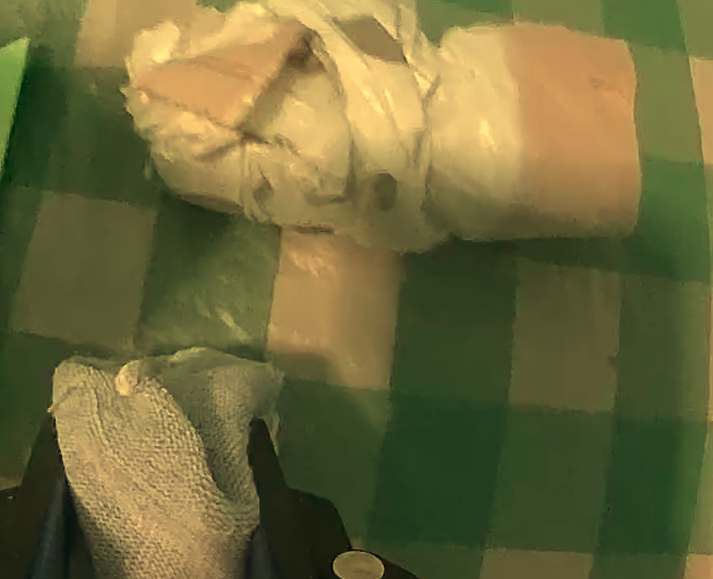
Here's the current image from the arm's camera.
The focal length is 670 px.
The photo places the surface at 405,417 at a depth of 6 inches.
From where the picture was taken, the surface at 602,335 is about 7 inches away.
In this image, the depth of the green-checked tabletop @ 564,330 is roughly 7 inches.
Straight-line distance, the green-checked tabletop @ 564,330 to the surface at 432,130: 3 inches.
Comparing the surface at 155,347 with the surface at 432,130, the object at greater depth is the surface at 155,347.
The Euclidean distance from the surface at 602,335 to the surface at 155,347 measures 4 inches.
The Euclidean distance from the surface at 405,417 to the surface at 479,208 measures 2 inches.
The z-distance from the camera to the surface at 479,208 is 5 inches.
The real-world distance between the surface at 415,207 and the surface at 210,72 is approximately 2 inches.
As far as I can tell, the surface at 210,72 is 5 inches from the camera.
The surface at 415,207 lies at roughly 5 inches from the camera.
